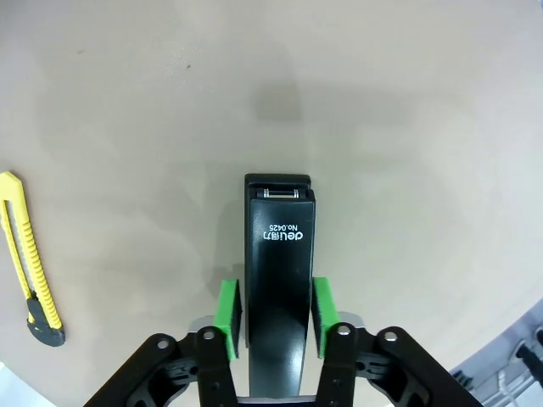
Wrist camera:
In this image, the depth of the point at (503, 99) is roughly 136 millimeters.
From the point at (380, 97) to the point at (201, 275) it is 136 millimeters.
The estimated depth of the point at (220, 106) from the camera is 135 millimeters.
